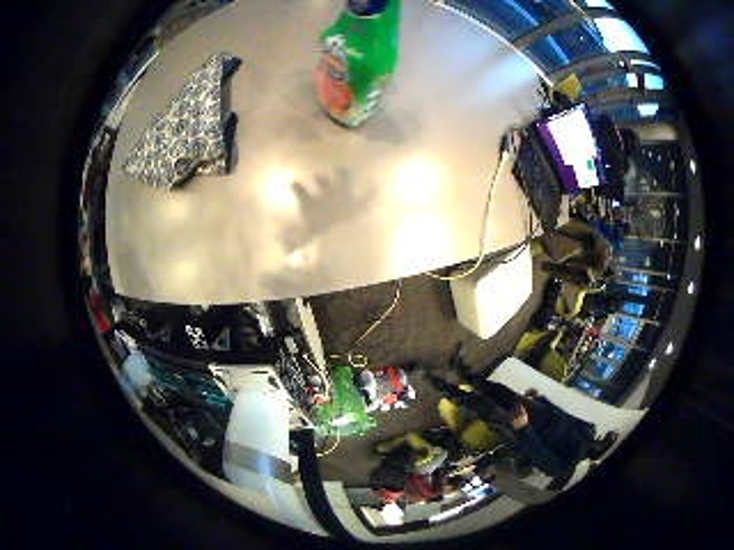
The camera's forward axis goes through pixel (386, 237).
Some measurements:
Question: From this vantage point, how far off is the spot at pixel <517, 234>, in centimeters?
Answer: Around 41.7 cm.

Question: Is the spot at pixel <418, 289> farther from the camera than the spot at pixel <416, 150>, or is it the other way around?
Answer: The spot at pixel <418, 289>, it's more distant.

Question: How far into the scene is the spot at pixel <384, 250>, counting from the camera, in centimeters?
Answer: I'd estimate 28.6 cm.

Question: How much distance separates the camera from the spot at pixel <443, 113>, in centimeters?
Answer: Estimated at 32.3 cm.

Question: Please tell me the depth of the spot at pixel <274, 356> as seen from the camera. (in centimeters)
Answer: About 20.0 cm from the camera.

